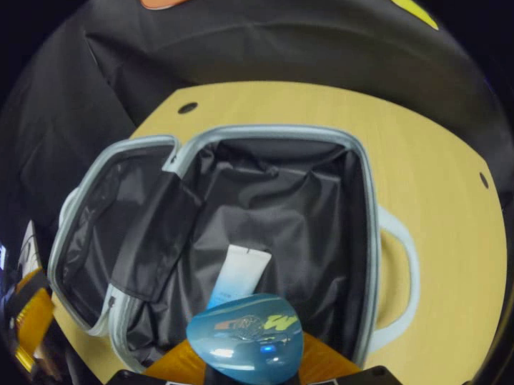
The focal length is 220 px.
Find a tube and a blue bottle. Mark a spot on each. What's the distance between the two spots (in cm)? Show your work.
Tube: at (238, 274), depth ≈ 23.9 cm
Blue bottle: at (245, 342), depth ≈ 8.1 cm
Difference in the image plane ≈ 1.3 cm
Depth difference = 23.9 - 8.1 = 15.8 cm
Distance = √(difference in the image plane² + depth difference²) = √(1.3² + 15.8²) = 15.9 cm
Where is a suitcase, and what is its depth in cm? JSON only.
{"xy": [370, 249], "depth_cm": 16.6}
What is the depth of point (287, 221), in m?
0.258
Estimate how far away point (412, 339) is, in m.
0.181
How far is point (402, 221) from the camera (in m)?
0.252
